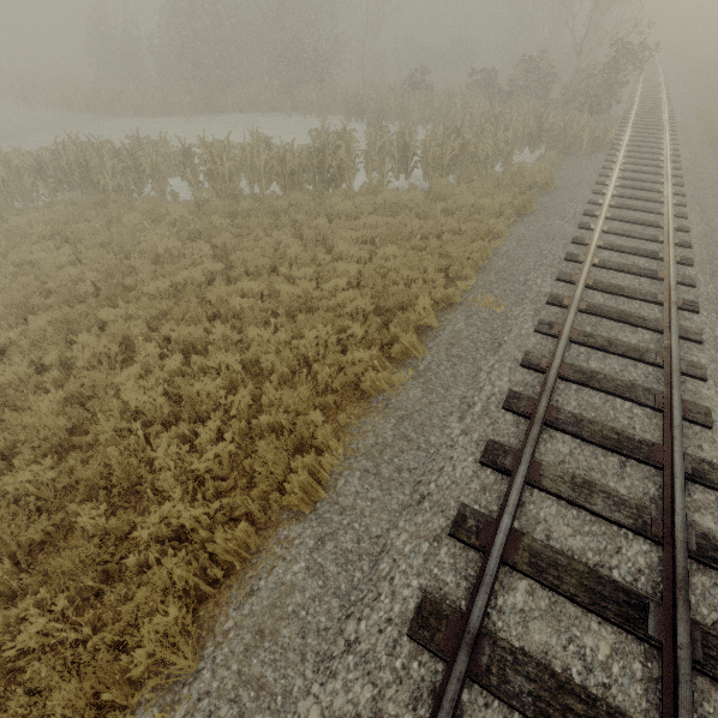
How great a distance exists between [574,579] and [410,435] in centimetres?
235

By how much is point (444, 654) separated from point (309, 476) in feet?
7.06

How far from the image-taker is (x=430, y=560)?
3.99 metres

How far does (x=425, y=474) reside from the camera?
485 centimetres

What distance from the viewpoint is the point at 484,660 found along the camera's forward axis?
332 cm

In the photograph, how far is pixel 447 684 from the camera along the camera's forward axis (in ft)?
10.1

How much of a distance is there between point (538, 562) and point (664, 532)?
1444 millimetres

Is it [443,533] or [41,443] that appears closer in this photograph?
[443,533]

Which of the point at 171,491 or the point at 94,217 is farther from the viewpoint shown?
the point at 94,217

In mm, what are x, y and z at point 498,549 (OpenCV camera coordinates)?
(1378, 1874, 3833)

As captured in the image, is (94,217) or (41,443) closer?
(41,443)

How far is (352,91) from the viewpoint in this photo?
103 ft

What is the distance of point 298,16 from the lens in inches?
1037

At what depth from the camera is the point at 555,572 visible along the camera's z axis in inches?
151

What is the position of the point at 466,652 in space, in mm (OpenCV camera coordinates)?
(886, 2422, 3225)

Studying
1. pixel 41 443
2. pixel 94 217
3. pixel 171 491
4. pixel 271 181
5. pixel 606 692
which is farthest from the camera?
pixel 271 181

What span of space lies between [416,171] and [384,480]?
15629 millimetres

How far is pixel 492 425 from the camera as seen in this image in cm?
526

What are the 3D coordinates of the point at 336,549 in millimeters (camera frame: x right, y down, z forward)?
(-242, 2068, 4219)

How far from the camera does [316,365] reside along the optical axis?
677 centimetres

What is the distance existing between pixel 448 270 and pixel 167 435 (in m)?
7.08

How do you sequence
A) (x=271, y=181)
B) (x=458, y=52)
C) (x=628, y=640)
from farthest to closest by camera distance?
(x=458, y=52), (x=271, y=181), (x=628, y=640)
